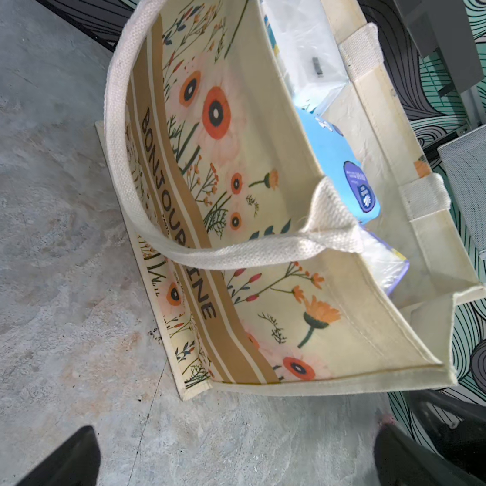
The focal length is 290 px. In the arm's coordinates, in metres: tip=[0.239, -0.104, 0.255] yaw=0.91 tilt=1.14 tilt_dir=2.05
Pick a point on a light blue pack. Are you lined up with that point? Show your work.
Light blue pack: pixel (334, 153)
Going straight down, the gripper lands at: (48, 438)
Error right in the image ≈ 0.099 m
Error up in the image ≈ 0.189 m
Image right, in the arm's axes = (cos(yaw), sin(yaw)) = (cos(0.91), sin(0.91)) = (0.614, 0.790)
Image up, in the arm's axes = (-sin(yaw), cos(yaw)) = (-0.790, 0.614)
Move = error right × image right + error up × image up = 0.099 × (0.614, 0.790) + 0.189 × (-0.790, 0.614) = (-0.089, 0.194) m
New position = tip + move = (0.239, -0.104) + (-0.089, 0.194) = (0.150, 0.090) m
Length of the move = √((-0.089)² + 0.194²) = 0.213 m
Lined up (within 0.02 m)? 0.213 ≥ 0.02, so no
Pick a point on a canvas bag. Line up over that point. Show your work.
Canvas bag: pixel (285, 322)
Going straight down, the gripper lands at: (48, 438)
Error right in the image ≈ 0.073 m
Error up in the image ≈ 0.061 m
Image right, in the arm's axes = (cos(yaw), sin(yaw)) = (cos(0.91), sin(0.91)) = (0.614, 0.790)
Image up, in the arm's axes = (-sin(yaw), cos(yaw)) = (-0.790, 0.614)
Move = error right × image right + error up × image up = 0.073 × (0.614, 0.790) + 0.061 × (-0.790, 0.614) = (-0.003, 0.095) m
New position = tip + move = (0.239, -0.104) + (-0.003, 0.095) = (0.236, -0.009) m
Length of the move = √((-0.003)² + 0.095²) = 0.095 m
Lined up to begin with (within 0.02 m)? 0.095 ≥ 0.02, so no
